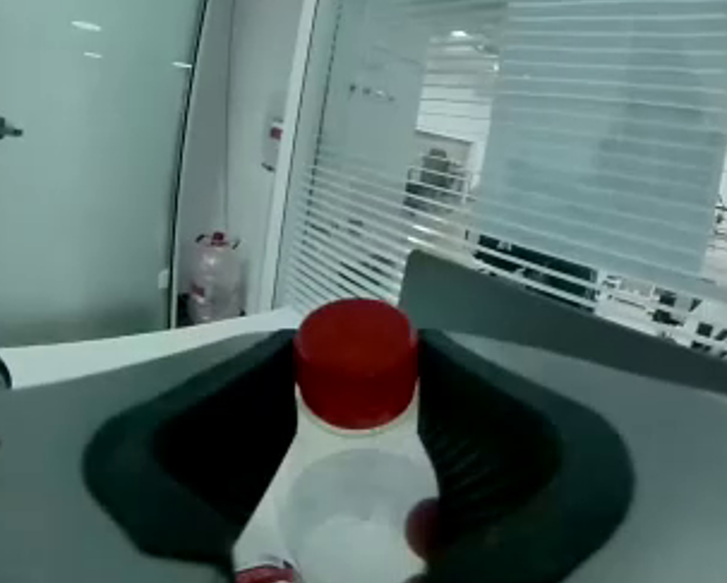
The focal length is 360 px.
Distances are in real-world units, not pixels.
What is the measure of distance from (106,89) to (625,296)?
64.42 inches

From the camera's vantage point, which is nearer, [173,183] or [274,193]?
[274,193]

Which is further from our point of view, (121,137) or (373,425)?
(121,137)

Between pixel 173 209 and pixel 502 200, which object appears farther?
pixel 173 209

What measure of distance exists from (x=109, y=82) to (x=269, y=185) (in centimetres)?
105.5

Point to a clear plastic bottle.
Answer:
[356,514]

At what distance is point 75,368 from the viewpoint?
19.29 inches

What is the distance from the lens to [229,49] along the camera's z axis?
4.848ft

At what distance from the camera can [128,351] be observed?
566 mm

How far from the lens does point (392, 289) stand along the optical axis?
0.651 metres

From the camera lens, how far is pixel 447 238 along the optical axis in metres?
0.568

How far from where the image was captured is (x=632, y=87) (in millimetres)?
329

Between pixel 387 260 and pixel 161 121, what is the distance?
1.247 m

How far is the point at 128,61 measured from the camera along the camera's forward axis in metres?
1.049

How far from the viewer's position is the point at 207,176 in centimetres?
171.3

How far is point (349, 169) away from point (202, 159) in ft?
4.319

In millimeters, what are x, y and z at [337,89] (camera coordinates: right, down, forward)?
(-55, -407, 658)

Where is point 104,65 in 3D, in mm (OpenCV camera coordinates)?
(-1004, -768, 993)
